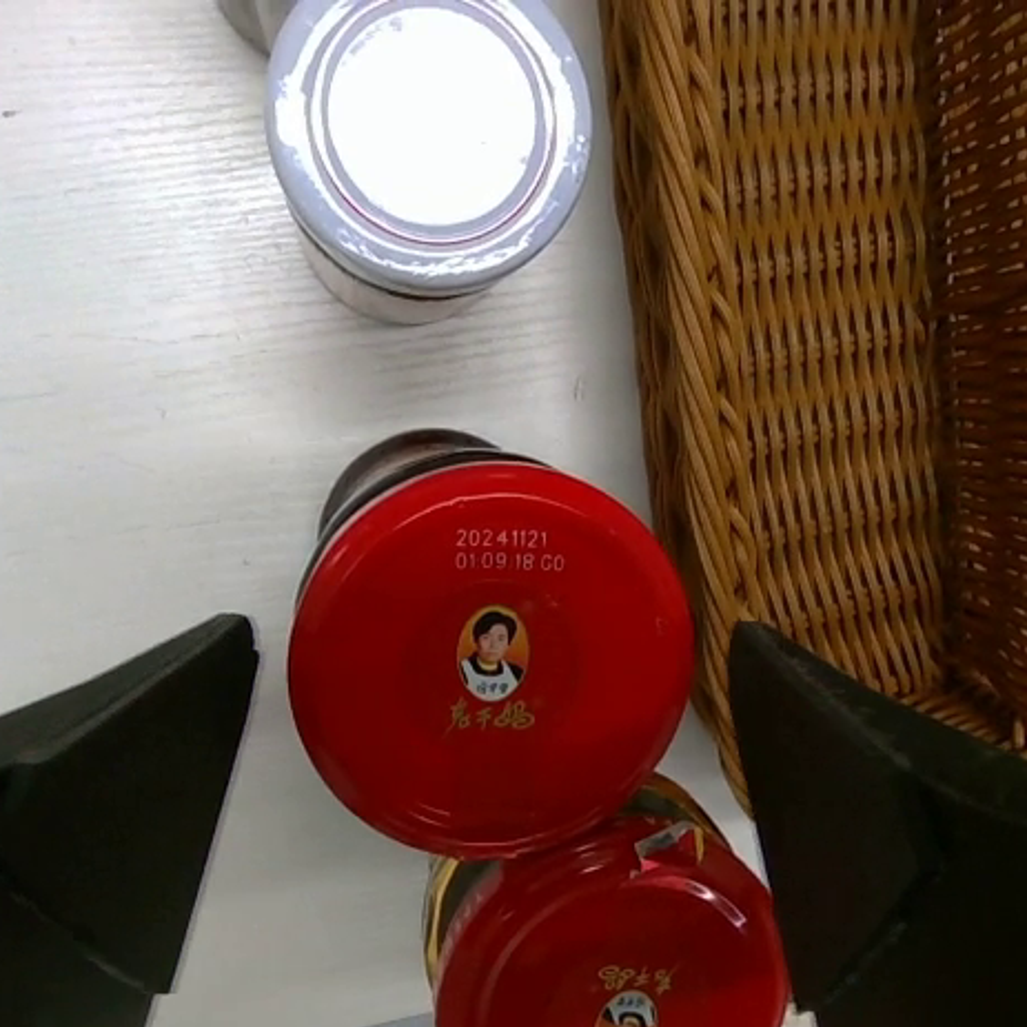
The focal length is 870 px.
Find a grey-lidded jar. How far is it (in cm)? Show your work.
Position in the image: (426, 123)
Edge pixels: (273, 161), (588, 161)
Apparent span = 588 - 273 = 315 px
Actual span ≈ 5.8 cm
Distance from the camera = focal length * actual span / apparent span = 870 * 5.8 / 315 = 16.0 cm
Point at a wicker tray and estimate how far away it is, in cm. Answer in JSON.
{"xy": [824, 333], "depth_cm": 27.2}
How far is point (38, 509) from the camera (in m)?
0.247
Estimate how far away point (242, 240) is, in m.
0.245
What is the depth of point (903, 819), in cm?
8.0
